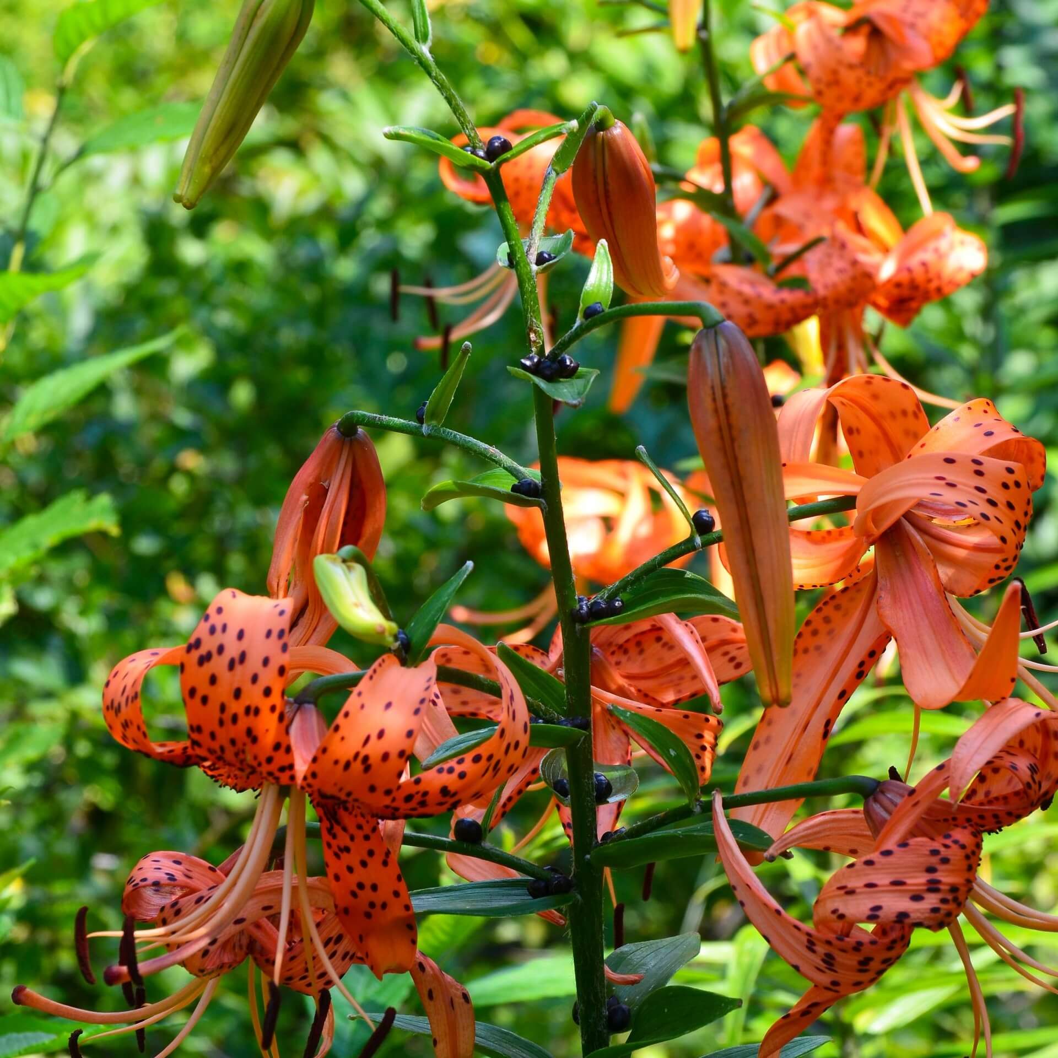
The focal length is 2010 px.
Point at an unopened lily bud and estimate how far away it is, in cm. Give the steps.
Location: (748, 496)
Edge pixels: (719, 325), (783, 702)
Size in the image = sqrt((783 - 719)^2 + (702 - 325)^2) = 382 px
True size ≈ 8.1 cm
Depth = focal length * true size / size in the image = 2010 * 8.1 / 382 = 42.6 cm
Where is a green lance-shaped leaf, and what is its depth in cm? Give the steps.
Location: (676, 845)
Edge pixels: (592, 855), (767, 834)
Size in the image = sqrt((767 - 592)^2 + (855 - 834)^2) = 176 px
True size ≈ 3.9 cm
Depth = focal length * true size / size in the image = 2010 * 3.9 / 176 = 44.5 cm
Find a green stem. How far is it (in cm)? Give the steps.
Location: (755, 797)
Edge pixels: (611, 839), (876, 780)
Size in the image = sqrt((876 - 611)^2 + (839 - 780)^2) = 271 px
True size ≈ 5.9 cm
Depth = focal length * true size / size in the image = 2010 * 5.9 / 271 = 43.8 cm
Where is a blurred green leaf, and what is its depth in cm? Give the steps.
Location: (484, 899)
Edge pixels: (411, 899), (572, 897)
Size in the image = sqrt((572 - 411)^2 + (899 - 897)^2) = 161 px
True size ≈ 3.7 cm
Depth = focal length * true size / size in the image = 2010 * 3.7 / 161 = 46.2 cm
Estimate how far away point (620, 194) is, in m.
0.466
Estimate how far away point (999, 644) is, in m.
0.422
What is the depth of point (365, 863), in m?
0.431
